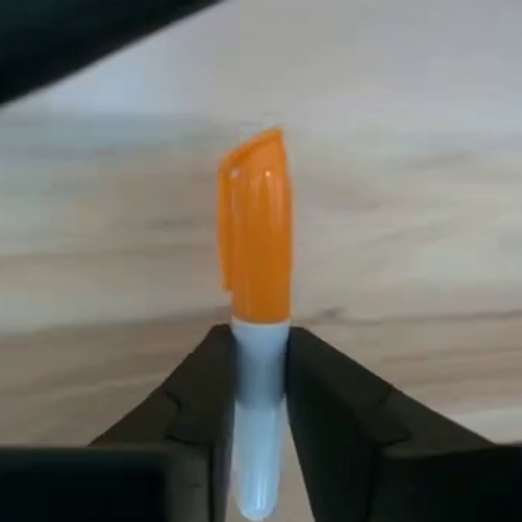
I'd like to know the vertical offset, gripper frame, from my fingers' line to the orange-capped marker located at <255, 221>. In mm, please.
It's 32 millimeters up.
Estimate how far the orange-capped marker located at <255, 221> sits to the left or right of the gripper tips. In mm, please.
Roughly 3 millimeters left.
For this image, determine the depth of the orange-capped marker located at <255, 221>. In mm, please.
It's about 96 millimeters away.
